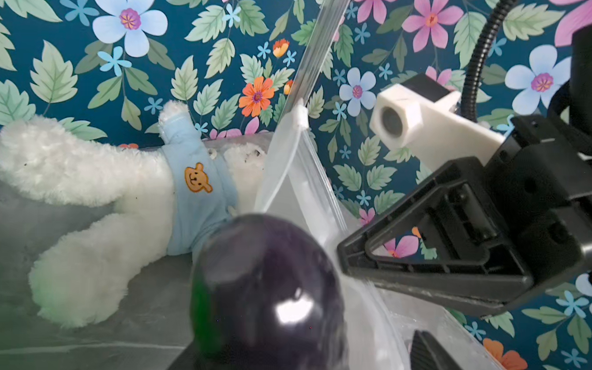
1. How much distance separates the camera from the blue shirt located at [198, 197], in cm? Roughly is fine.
About 35 centimeters.
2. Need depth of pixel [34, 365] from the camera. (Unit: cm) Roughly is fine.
Somewhere near 26 centimeters.
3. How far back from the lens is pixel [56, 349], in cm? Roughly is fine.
Maybe 28 centimeters.
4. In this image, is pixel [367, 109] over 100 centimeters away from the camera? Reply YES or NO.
NO
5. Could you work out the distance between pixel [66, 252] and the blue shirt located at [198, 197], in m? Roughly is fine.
I'd say 0.13 meters.
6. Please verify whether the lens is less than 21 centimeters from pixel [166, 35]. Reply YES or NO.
NO
